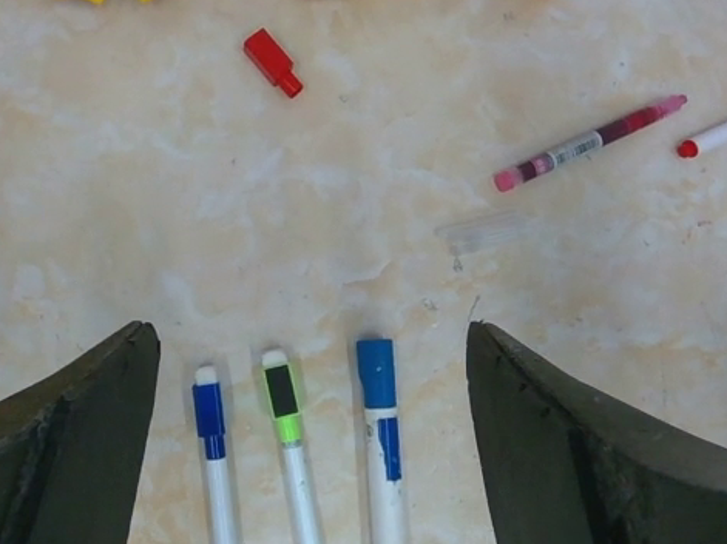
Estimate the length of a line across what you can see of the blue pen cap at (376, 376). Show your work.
Physical span ≈ 3.1 cm
Edge pixels: (374, 339), (378, 408)
Span in pixels = √((378 - 374)² + (408 - 339)²) = 69 px
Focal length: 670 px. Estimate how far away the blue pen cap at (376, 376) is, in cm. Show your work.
Depth = focal length · physical span / span in pixels = 670 · 3.1 / 69 = 30.1 cm
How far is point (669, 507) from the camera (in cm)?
6.5
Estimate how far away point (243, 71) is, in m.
0.326
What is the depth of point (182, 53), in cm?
32.4
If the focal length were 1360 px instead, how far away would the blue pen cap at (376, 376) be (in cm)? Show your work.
Depth = focal length · physical span / span in pixels = 1360 · 3.1 / 69 = 61.1 cm
